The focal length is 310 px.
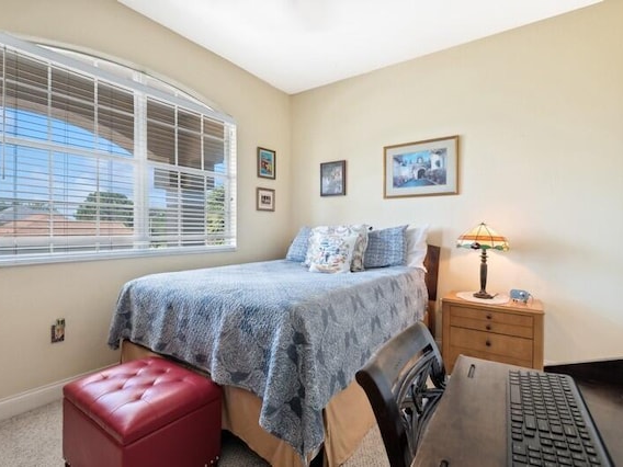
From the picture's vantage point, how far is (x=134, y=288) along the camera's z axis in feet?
6.41

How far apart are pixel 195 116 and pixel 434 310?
281cm

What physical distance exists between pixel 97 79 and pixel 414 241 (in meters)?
2.74

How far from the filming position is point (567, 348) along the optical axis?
2346mm

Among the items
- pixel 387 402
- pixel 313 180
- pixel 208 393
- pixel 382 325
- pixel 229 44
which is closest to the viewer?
pixel 387 402

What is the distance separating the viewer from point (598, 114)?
2.27m

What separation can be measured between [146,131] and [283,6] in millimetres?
1416

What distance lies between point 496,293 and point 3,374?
3426 mm

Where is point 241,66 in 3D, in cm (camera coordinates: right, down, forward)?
(-71, -170, 319)

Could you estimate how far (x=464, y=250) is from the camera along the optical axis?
2.75m

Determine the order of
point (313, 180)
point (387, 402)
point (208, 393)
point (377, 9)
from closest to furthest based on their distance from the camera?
point (387, 402), point (208, 393), point (377, 9), point (313, 180)

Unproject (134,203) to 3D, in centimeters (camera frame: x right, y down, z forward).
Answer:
(-138, -23, 245)

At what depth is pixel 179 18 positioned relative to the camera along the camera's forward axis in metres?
2.46

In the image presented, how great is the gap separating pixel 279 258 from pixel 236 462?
7.82ft

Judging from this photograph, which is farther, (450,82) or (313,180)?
(313,180)

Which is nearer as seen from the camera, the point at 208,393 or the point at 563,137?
the point at 208,393

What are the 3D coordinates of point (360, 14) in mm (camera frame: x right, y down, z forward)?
(371, -1662, 2393)

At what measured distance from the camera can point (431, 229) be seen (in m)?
2.90

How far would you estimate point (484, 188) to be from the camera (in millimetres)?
2673

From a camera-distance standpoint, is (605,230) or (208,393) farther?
(605,230)

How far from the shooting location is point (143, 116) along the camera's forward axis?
2490 mm

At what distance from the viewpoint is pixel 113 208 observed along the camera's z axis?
2.33m

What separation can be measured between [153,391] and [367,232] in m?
1.99
